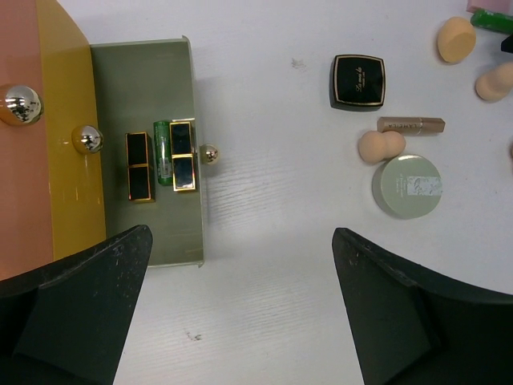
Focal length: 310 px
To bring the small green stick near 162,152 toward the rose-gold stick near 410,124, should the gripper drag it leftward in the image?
no
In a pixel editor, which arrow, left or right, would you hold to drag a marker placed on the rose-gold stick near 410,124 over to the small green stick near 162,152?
left
